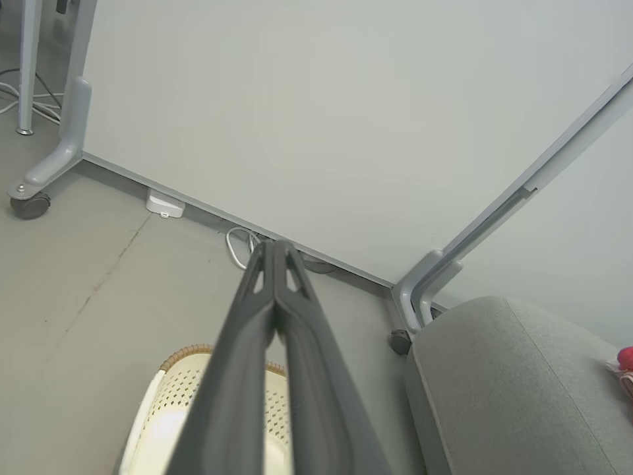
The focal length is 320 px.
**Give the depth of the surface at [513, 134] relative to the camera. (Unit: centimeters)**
around 73.2 centimeters

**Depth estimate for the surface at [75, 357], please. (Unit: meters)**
around 0.463 meters

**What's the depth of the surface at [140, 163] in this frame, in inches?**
around 28.0 inches

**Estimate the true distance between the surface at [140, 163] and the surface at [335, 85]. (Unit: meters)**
around 0.479 meters

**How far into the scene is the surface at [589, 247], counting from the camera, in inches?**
around 36.8 inches

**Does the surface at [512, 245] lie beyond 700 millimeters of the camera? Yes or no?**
yes

